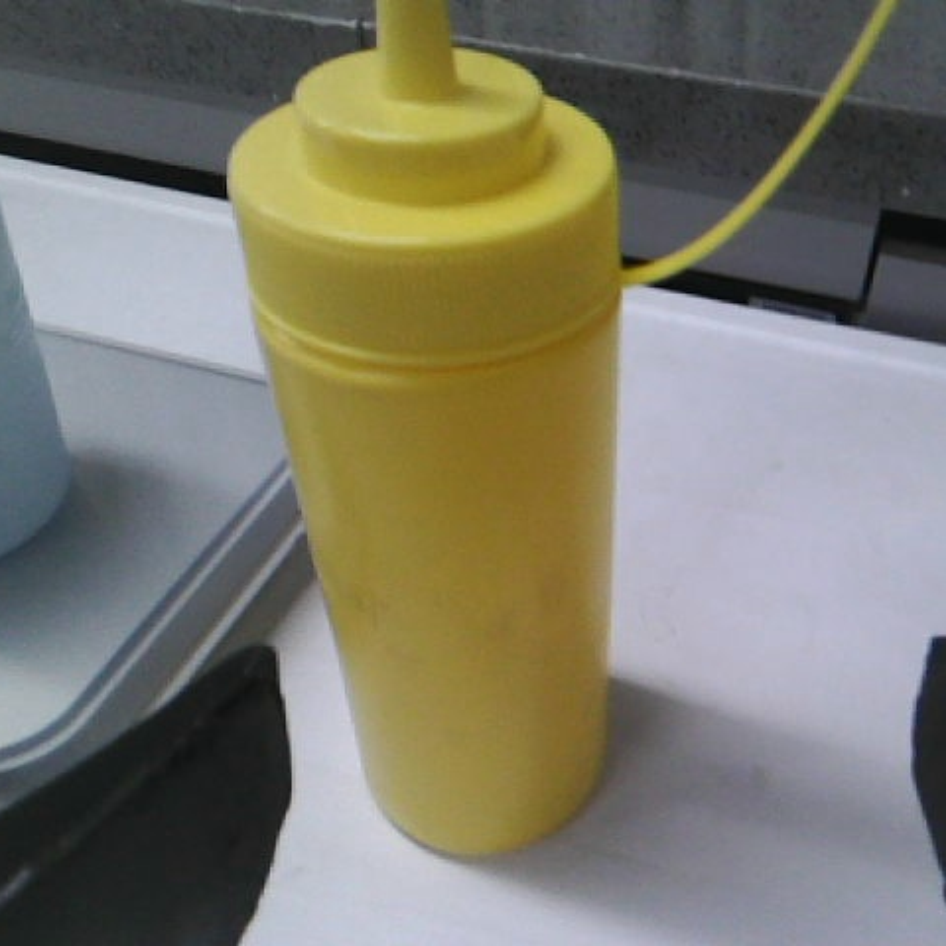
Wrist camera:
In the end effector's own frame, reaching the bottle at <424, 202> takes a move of 2.8 cm left, 5.5 cm up and 4.3 cm forward.
